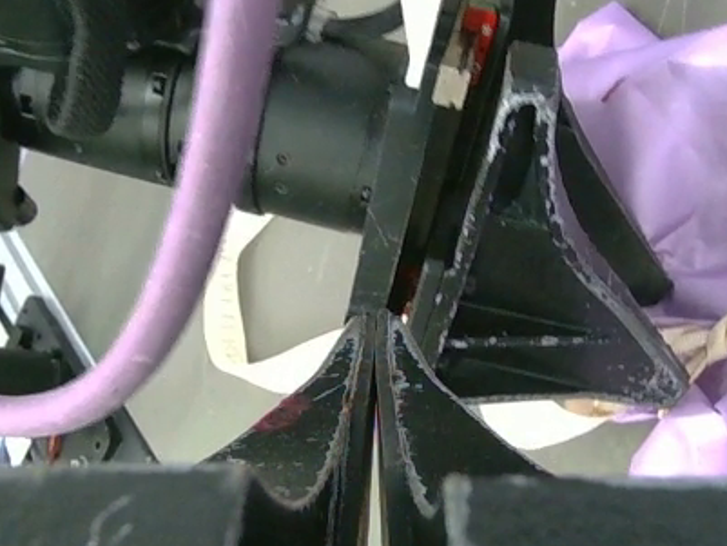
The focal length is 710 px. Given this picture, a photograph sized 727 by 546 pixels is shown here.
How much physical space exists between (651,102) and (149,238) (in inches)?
15.30

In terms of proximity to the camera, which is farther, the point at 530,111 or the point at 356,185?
the point at 356,185

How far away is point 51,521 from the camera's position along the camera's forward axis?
0.110 ft

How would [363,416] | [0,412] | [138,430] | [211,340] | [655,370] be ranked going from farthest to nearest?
[138,430] → [211,340] → [655,370] → [0,412] → [363,416]

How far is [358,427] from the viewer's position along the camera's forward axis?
0.299ft

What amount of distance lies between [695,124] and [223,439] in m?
0.312

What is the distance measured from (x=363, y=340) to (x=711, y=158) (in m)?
0.169

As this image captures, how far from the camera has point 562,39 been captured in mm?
315

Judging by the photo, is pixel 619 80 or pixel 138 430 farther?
pixel 138 430

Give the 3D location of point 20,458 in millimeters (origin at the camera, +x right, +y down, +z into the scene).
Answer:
(-274, 147, 585)

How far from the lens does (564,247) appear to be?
0.168m

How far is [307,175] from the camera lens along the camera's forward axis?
180mm

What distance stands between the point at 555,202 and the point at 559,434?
0.153m

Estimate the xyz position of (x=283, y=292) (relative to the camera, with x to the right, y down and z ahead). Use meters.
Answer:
(-0.045, 0.011, 0.413)

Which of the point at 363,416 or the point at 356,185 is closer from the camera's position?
the point at 363,416

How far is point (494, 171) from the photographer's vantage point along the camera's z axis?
15.4 cm

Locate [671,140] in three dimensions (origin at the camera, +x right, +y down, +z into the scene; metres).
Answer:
(0.105, -0.045, 0.234)

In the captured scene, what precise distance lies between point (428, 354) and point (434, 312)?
0.50 inches

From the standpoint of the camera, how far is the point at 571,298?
0.593ft

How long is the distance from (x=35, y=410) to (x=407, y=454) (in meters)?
0.083

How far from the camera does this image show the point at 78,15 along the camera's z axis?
0.142 m

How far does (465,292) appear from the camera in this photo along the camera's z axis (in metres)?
0.180

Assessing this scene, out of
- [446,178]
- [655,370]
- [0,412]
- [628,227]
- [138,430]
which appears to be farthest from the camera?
[138,430]
